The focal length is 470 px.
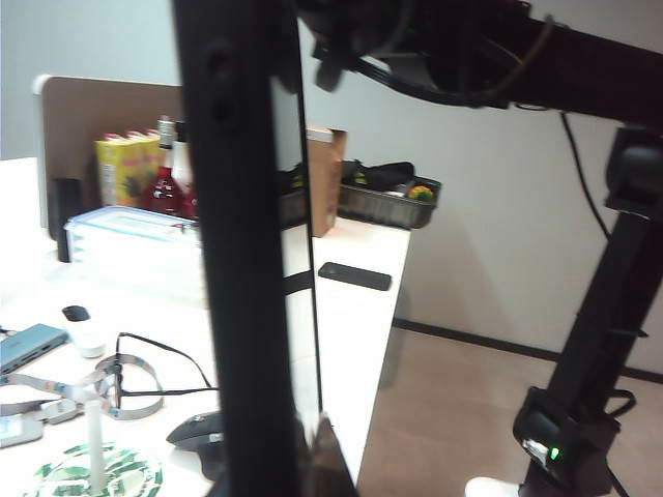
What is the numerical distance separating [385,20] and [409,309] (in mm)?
2269

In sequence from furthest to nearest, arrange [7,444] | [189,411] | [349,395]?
1. [349,395]
2. [189,411]
3. [7,444]

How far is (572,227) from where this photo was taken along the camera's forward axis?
2.163 metres

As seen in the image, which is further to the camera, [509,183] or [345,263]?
[509,183]

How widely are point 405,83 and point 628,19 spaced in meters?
2.000

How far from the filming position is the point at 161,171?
1.028 metres

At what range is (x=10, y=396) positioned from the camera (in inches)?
21.62

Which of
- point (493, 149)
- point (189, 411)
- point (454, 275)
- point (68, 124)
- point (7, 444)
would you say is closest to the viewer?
point (7, 444)

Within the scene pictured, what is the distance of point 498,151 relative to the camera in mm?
2110

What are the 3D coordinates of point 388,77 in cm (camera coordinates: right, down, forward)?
(2.8, -10.0, 27.2)

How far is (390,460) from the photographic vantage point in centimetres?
155.0

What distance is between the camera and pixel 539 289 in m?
2.283

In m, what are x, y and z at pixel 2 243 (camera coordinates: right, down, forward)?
(-0.687, -0.012, 0.959)

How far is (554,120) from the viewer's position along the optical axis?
2.032 meters

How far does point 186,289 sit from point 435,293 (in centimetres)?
174.0

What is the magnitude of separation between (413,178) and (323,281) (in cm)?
96.2

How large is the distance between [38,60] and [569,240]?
264.8cm

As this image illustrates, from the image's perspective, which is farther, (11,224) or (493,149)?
(493,149)

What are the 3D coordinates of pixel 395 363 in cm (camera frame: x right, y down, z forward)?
(24.7, 51.5, 212.0)

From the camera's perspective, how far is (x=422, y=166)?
7.143 ft

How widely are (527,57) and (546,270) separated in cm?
216.4

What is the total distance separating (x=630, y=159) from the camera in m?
0.356

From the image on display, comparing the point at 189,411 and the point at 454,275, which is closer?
the point at 189,411
